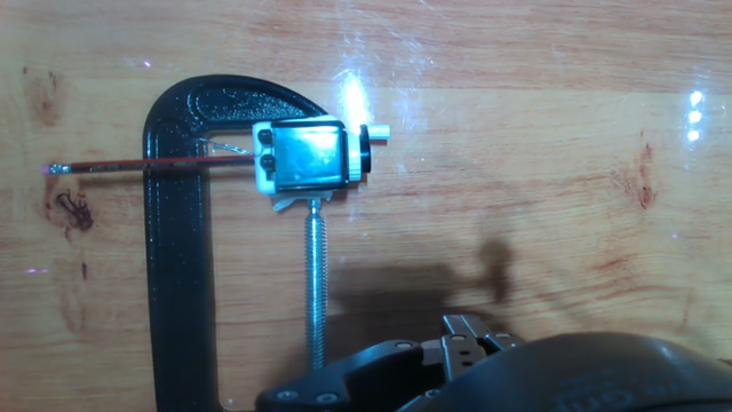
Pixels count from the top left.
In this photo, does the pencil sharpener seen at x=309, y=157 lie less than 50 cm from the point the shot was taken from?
Yes.
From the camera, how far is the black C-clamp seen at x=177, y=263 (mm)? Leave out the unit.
395
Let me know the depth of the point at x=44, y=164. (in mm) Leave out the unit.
397
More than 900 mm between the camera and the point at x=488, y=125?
No.
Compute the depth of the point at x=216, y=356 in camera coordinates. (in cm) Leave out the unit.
41.0
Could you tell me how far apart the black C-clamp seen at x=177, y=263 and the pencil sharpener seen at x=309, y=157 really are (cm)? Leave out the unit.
14.8
